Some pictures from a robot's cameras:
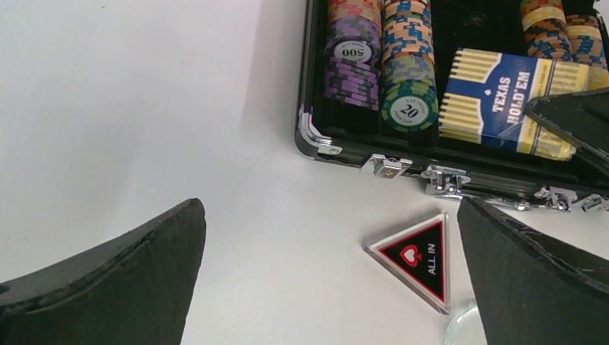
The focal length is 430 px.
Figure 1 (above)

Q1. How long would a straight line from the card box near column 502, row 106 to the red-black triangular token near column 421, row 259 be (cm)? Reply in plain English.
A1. It comes to 12.3 centimetres.

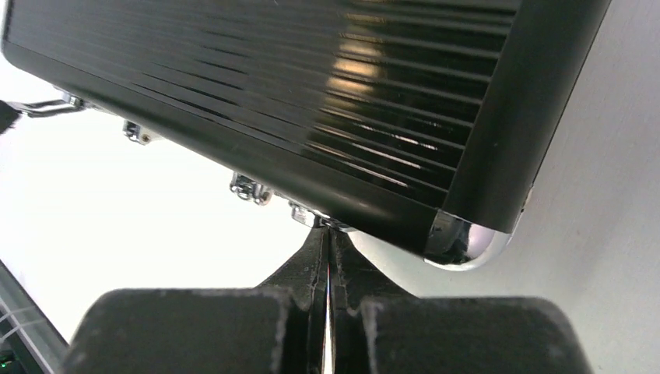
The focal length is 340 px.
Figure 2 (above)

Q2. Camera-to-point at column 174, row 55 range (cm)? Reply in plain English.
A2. That's 12.7 centimetres.

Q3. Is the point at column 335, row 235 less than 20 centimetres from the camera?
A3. Yep.

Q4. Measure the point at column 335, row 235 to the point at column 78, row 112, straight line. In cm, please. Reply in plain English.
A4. approx 30.5 centimetres

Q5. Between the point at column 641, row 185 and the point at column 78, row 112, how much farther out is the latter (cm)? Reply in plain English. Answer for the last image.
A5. The point at column 78, row 112 is farther by 19.0 centimetres.

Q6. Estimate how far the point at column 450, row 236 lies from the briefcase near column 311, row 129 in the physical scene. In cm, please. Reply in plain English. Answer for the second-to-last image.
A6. Approximately 13.2 centimetres.

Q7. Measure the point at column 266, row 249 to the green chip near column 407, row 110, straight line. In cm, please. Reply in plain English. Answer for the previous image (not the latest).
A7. Approximately 13.5 centimetres.

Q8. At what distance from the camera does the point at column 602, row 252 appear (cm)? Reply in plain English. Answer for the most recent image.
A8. I'd say 11.5 centimetres.

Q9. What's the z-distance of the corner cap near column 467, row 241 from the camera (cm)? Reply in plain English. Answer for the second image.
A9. Roughly 7.6 centimetres.

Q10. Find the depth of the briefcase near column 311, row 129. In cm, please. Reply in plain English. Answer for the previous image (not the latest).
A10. Its depth is about 26.1 centimetres.

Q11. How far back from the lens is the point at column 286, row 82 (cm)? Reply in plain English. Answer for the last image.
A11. Roughly 10.1 centimetres.

